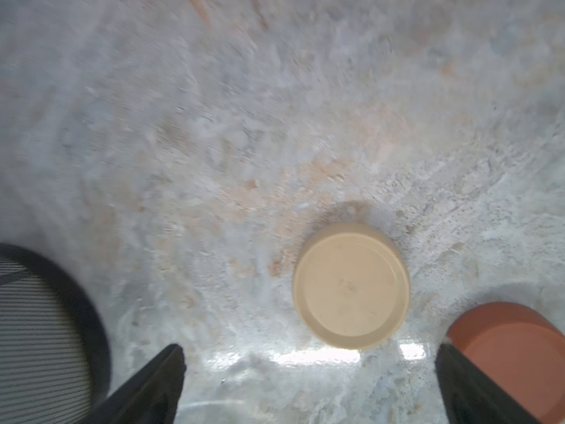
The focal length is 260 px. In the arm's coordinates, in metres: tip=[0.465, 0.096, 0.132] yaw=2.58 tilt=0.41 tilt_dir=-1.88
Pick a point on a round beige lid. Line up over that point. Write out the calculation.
Round beige lid: pixel (350, 286)
Going straight down, the gripper lands at: (329, 276)
Gap right in the image ≈ 0.015 m
Gap up in the image ≈ -0.006 m
Image right, in the arm's axes = (cos(yaw), sin(yaw)) = (cos(2.58), sin(2.58)) = (-0.846, 0.533)
Image up, in the arm's axes = (-sin(yaw), cos(yaw)) = (-0.533, -0.846)
Move = gap right * image right + gap up * image up = 0.015 * (-0.846, 0.533) + (-0.006) * (-0.533, -0.846) = (-0.009, 0.013) m
Goal = tip + move = (0.465, 0.096) + (-0.009, 0.013) = (0.456, 0.109) m
Distance to move = sqrt((-0.009)^2 + 0.013^2) = 0.016 m
Lined up before moving (within 0.02 m)? 0.016 < 0.02, so yes
